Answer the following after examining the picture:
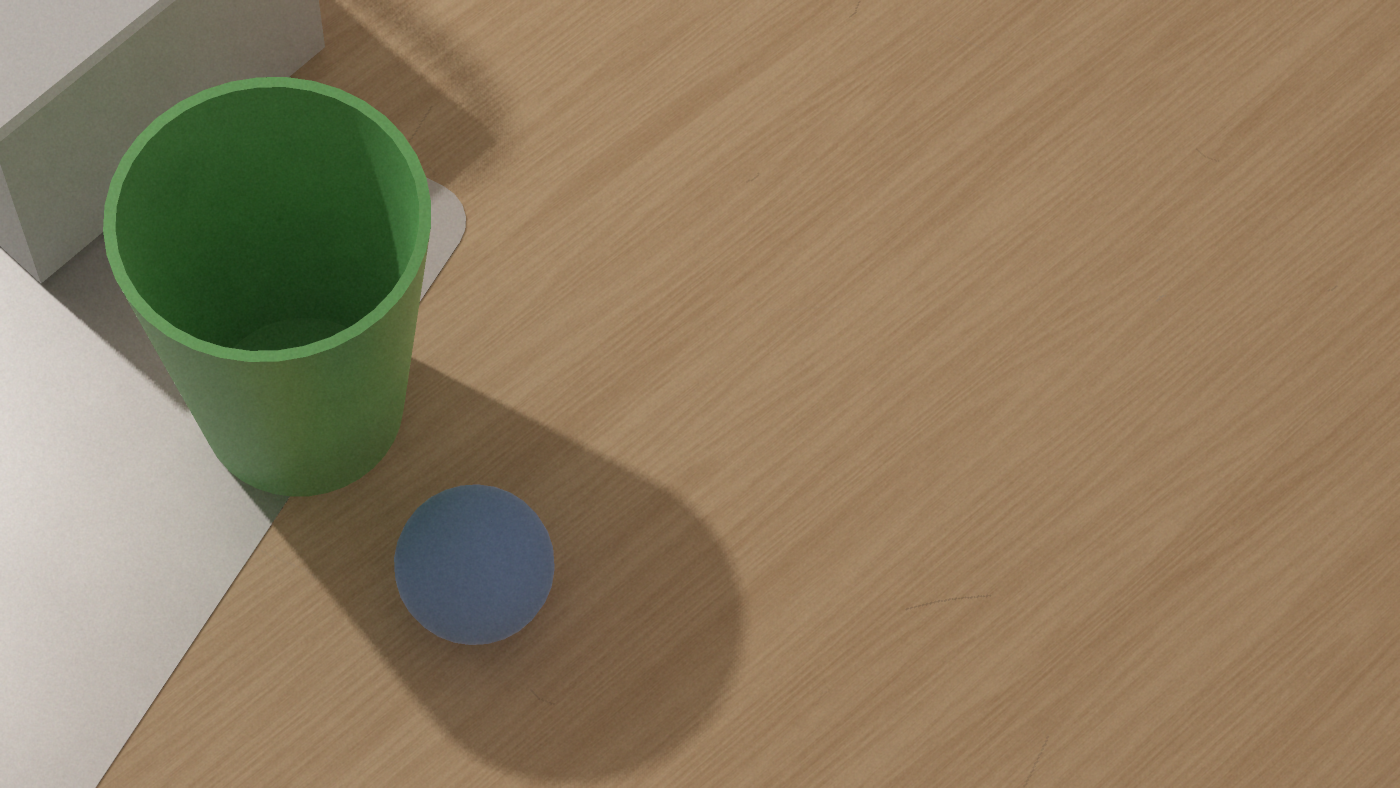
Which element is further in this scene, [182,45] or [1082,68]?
[1082,68]

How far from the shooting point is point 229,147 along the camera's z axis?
0.762 m

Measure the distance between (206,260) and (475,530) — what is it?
106 mm

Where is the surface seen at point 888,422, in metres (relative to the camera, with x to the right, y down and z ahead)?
(0.053, 0.008, 0.833)

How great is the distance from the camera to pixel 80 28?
783 millimetres

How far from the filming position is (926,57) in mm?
886

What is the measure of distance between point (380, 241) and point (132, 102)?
8.5 centimetres

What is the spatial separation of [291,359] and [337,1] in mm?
206

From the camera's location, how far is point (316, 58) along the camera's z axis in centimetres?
87.7

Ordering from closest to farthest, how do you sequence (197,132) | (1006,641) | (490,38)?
(197,132) < (1006,641) < (490,38)

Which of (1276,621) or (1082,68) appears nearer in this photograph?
(1276,621)

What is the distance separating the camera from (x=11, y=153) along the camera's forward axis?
2.551 feet

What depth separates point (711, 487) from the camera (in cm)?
82.2

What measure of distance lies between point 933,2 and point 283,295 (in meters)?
0.221

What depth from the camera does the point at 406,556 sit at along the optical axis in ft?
2.534

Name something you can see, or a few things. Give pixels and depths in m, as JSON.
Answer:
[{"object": "cup", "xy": [274, 268], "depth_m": 0.812}]

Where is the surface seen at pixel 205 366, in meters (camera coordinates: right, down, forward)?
(-0.122, -0.007, 0.722)

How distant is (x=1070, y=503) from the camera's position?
0.824m
